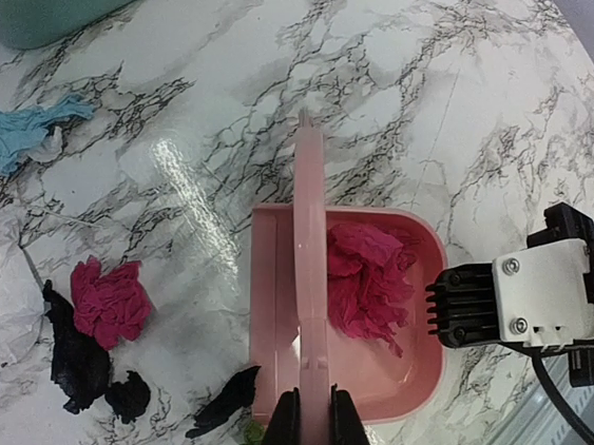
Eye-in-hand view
Operator: Is the light blue scrap at x=21, y=131 located more distant from the camera compared to the pink dustpan at x=401, y=384?
Robot: No.
Operator: Is the spot at pixel x=168, y=190 located more distant from the camera compared to the spot at pixel x=588, y=157?
Robot: No.
Operator: Is the pink brush at x=309, y=268 located more distant from the camera compared to the spot at pixel x=262, y=306?
Robot: No.
